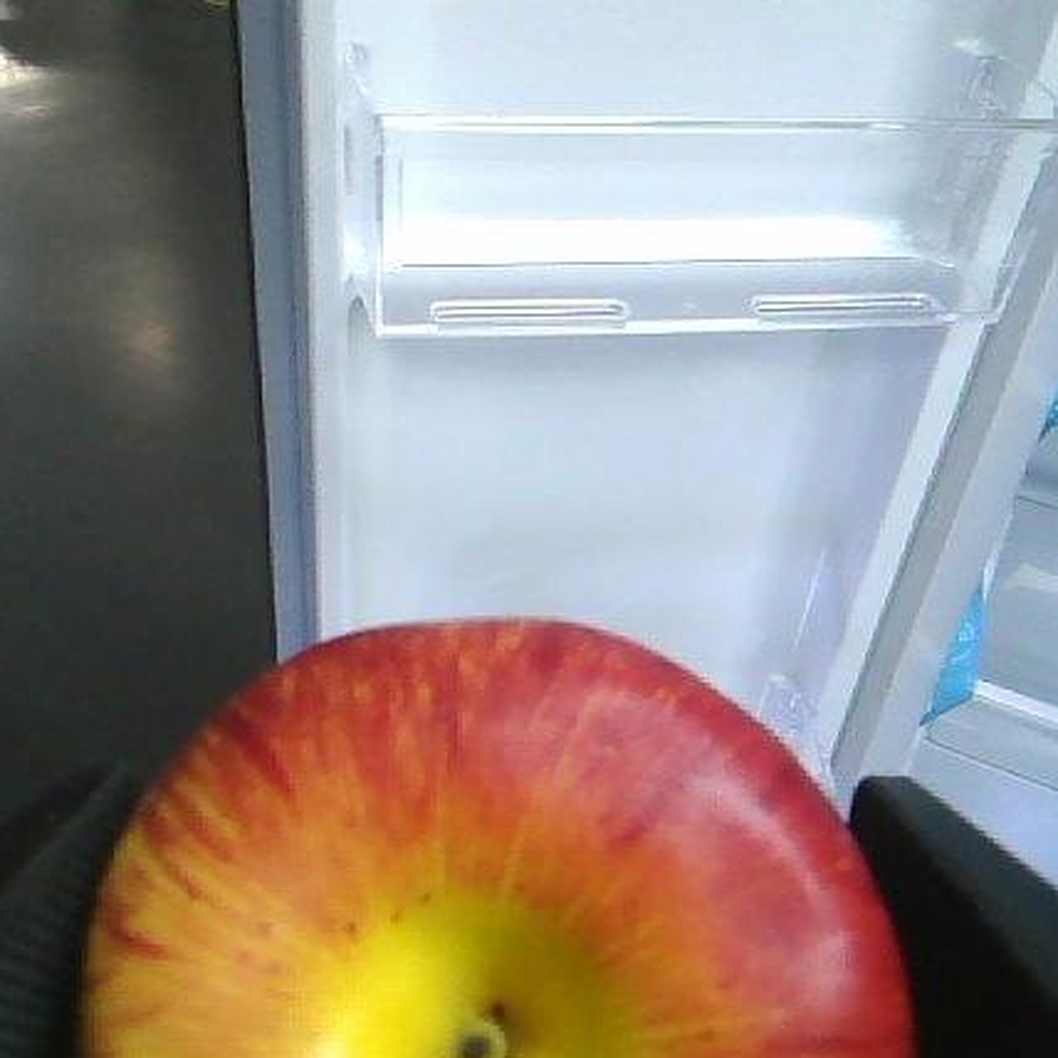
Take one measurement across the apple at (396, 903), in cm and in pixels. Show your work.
Actual span ~ 5.9 cm
Edge pixels: (100, 903), (881, 903)
Apparent span = 881 - 100 = 781 px
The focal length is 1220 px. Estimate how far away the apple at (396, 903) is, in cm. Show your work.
Distance = focal length * actual span / apparent span = 1220 * 5.9 / 781 = 9.2 cm
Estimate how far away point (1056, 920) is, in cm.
8.8
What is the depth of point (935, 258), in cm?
54.8
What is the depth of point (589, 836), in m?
0.092
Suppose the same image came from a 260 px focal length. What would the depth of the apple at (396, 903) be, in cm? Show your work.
Distance = focal length * actual span / apparent span = 260 * 5.9 / 781 = 2.0 cm
